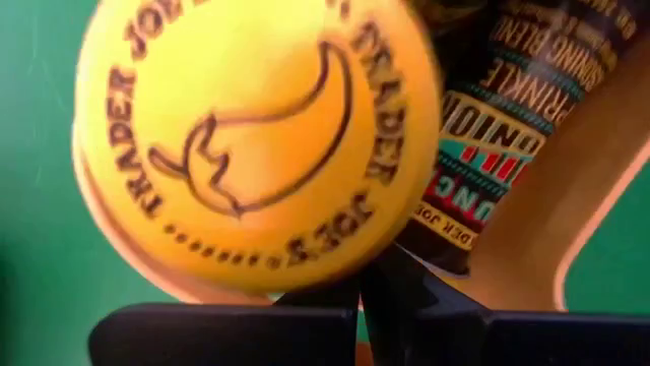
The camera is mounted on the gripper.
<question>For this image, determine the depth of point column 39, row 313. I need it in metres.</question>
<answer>0.187 m</answer>
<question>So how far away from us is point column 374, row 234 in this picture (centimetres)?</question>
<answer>6.4 cm</answer>
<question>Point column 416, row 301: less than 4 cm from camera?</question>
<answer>no</answer>
